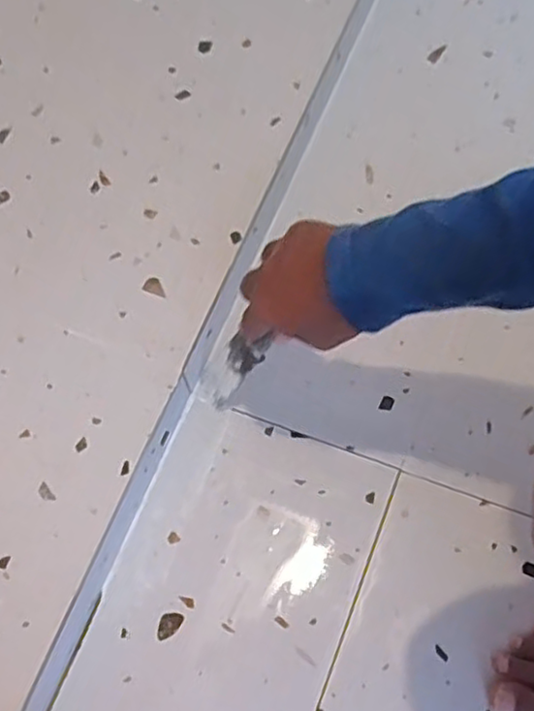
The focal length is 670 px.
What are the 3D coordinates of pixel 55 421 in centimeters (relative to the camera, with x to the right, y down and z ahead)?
(-17.8, 6.3, 56.9)

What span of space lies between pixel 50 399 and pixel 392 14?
1.987 feet

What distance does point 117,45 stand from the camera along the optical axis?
2.566 feet

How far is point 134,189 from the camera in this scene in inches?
27.07

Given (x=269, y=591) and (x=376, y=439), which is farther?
(x=376, y=439)

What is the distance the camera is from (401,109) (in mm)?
805

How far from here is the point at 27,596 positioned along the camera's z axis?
49.9 cm

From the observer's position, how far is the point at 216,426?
62.0cm

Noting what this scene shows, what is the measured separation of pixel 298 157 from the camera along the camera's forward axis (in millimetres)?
730

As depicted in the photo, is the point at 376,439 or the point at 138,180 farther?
the point at 138,180

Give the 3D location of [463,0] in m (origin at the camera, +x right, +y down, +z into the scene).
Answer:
(0.240, -0.413, 0.892)

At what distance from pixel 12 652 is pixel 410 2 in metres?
0.829

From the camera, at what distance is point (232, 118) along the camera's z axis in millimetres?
725

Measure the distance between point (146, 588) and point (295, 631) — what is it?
0.133 m

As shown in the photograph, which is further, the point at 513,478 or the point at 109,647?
the point at 513,478

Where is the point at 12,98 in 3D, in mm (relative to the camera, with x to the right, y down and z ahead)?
(-260, -251, 753)

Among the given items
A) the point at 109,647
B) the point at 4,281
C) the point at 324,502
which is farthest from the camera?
the point at 4,281

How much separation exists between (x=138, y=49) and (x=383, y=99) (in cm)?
26.9

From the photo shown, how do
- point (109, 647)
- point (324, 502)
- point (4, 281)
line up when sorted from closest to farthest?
point (109, 647) → point (324, 502) → point (4, 281)

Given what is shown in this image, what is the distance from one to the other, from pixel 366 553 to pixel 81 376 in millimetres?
293

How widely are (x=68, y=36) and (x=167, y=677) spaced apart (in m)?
0.666

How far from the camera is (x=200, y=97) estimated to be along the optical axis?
740mm

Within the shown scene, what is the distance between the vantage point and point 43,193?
692 millimetres
